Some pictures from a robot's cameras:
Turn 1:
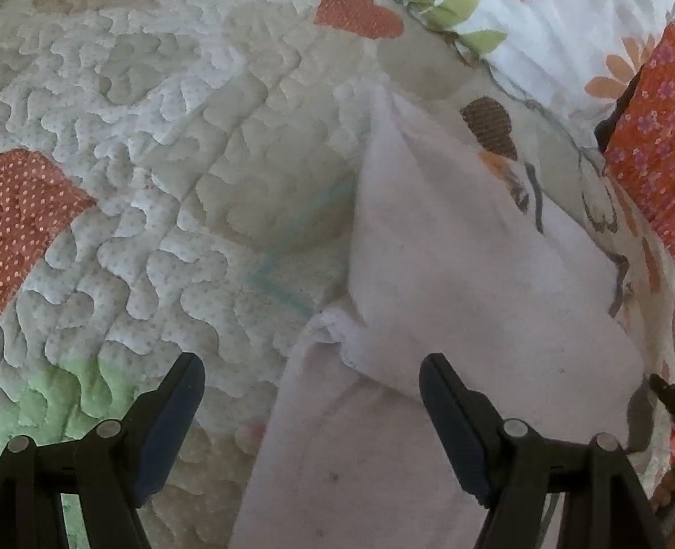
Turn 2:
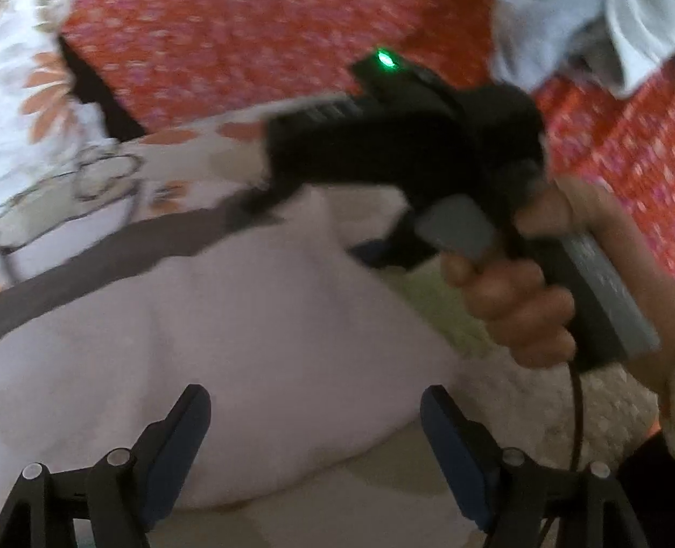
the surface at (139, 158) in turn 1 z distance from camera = 14.2 cm.
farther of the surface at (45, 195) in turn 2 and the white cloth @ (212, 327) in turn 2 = The surface at (45, 195) in turn 2.
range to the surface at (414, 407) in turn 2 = 17.0 cm.
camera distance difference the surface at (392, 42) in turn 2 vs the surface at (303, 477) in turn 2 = 42.0 cm.
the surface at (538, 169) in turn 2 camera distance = 12.4 cm.
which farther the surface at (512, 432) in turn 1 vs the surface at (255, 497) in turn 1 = The surface at (255, 497) in turn 1.
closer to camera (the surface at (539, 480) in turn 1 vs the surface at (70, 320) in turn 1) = The surface at (539, 480) in turn 1.
